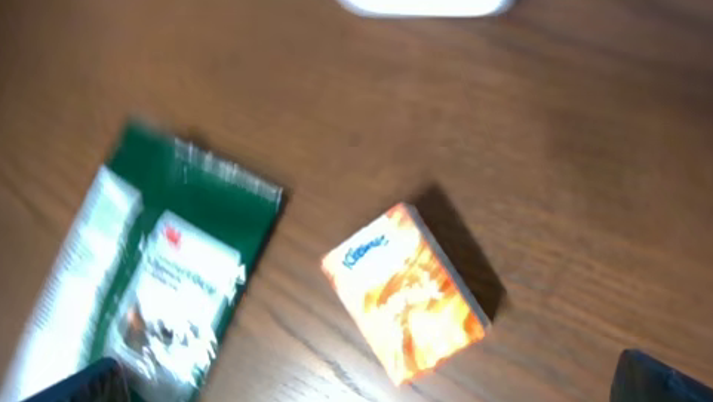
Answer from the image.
Estimate how far from the lens point (617, 399) is.
about 9.2cm

Could you estimate how far point (374, 123) is from the camera?
about 27.0cm

Camera distance of point (243, 401)?
about 28.4cm

Estimate how far from the lens point (700, 209) is.
about 20.9cm

Could you work out the distance between point (700, 209) and point (236, 232)?
about 23.6cm

Please determine whether point (120, 381) is closer to the camera than point (236, 232).
yep

